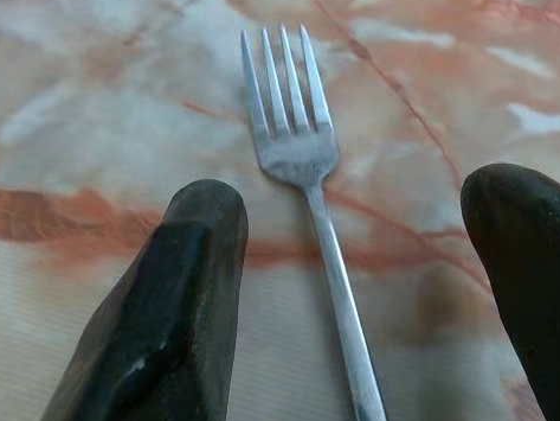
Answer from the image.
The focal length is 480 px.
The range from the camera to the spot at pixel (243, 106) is 154 mm.
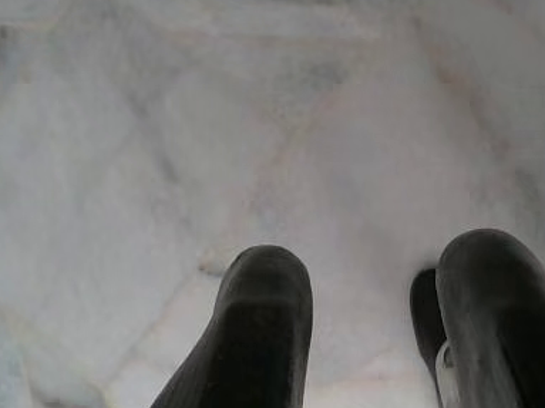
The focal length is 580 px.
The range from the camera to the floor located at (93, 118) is 722 mm.
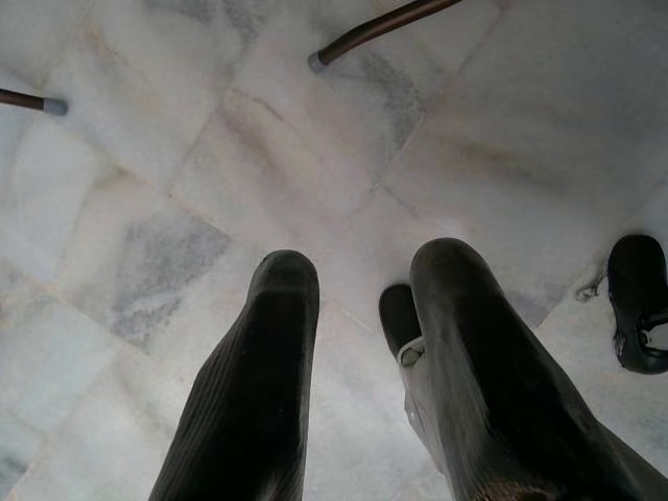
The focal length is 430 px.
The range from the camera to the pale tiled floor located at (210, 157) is 672 mm.
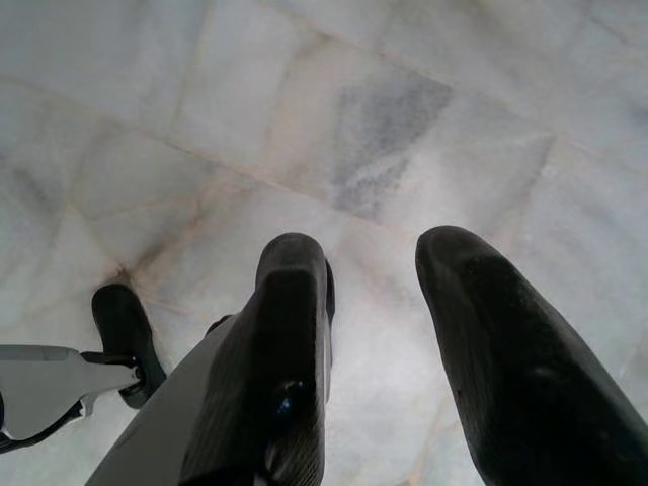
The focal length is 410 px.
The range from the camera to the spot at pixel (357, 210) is 634 mm.
